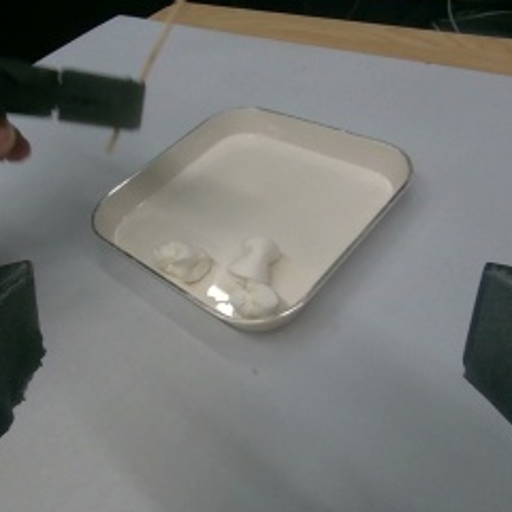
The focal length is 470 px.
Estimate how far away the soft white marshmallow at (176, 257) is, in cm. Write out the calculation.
Physical size: about 3.0 cm
Opposite edges: (157, 249), (208, 272)
Size in pixels = sqrt((208 - 157)^2 + (272 - 249)^2) = 56 px
Depth = focal length * physical size / size in pixels = 470 * 3.0 / 56 = 25.2 cm
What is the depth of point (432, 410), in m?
0.182
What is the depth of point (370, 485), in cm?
16.9
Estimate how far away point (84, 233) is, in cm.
30.5
